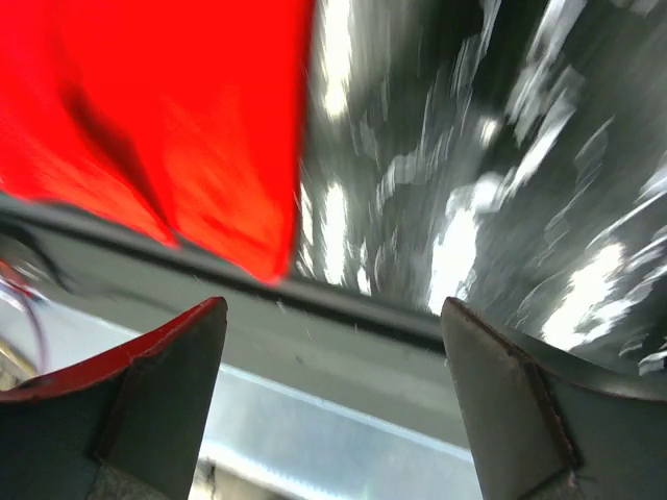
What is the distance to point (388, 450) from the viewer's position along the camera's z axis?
1.244ft

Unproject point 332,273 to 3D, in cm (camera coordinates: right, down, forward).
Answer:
(-0.3, 1.0, 22.4)

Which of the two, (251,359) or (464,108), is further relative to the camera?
(251,359)

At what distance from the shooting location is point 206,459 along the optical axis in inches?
28.62

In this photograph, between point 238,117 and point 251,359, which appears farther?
point 251,359

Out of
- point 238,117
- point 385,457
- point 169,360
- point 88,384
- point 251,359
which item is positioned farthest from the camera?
point 385,457

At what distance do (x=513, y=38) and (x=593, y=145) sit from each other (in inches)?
1.72

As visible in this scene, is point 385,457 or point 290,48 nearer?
point 290,48

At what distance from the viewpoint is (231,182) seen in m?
0.19

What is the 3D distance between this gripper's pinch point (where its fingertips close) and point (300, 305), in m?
0.12

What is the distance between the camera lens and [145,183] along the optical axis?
0.21 meters

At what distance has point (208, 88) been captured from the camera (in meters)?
0.16

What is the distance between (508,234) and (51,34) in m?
0.20

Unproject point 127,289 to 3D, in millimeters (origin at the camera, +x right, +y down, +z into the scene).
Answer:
(-170, 28, 329)

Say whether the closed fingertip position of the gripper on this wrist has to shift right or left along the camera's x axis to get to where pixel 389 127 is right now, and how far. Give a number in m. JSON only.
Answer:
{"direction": "right", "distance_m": 0.021}

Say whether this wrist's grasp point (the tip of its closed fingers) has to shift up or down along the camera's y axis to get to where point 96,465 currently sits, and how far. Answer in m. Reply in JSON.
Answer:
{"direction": "down", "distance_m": 0.017}

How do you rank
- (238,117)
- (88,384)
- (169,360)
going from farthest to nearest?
(238,117) → (169,360) → (88,384)

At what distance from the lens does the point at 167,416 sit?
0.10 meters

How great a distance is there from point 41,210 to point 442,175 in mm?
292

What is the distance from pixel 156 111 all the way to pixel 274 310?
0.472 ft

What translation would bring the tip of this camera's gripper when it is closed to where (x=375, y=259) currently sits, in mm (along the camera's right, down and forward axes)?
(21, -17, 55)

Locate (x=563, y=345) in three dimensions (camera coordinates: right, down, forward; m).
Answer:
(0.112, 0.045, 0.201)

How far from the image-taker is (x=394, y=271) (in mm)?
206

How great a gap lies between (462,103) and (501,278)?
84 mm

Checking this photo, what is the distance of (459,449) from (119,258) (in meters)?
0.30

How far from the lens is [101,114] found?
184mm

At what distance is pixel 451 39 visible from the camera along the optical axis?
12.3 centimetres
